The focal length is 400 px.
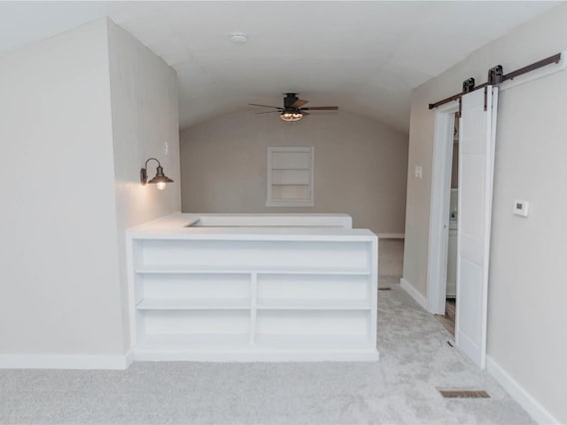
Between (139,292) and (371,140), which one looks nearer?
(139,292)

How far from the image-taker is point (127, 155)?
274cm

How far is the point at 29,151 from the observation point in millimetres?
2542

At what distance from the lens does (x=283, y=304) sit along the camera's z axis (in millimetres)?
2865

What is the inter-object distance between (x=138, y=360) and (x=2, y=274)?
1.05 meters

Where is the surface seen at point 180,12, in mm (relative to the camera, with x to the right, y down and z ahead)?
(-651, -1263, 2524)

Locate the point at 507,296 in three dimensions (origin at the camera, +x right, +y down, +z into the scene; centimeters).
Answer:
(139, 52, 246)

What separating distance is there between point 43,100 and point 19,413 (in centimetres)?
184

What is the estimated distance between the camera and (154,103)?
328 centimetres

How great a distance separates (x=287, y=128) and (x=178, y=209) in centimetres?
377

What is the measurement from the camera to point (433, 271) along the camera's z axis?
149 inches

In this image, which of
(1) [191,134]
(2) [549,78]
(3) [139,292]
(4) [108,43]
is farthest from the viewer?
(1) [191,134]

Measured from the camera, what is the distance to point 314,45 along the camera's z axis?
3238mm

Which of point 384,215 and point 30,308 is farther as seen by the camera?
point 384,215

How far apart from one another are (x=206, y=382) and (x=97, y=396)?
633mm

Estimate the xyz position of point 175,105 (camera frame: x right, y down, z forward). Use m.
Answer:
(-1.06, -1.05, 3.91)

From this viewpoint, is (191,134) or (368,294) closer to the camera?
(368,294)

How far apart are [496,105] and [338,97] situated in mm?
3438

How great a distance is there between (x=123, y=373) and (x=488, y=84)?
119 inches

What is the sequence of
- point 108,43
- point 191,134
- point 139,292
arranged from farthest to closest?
point 191,134 > point 139,292 > point 108,43

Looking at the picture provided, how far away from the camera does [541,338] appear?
2.14 metres

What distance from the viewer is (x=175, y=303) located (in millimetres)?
2899

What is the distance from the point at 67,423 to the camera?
83.7 inches
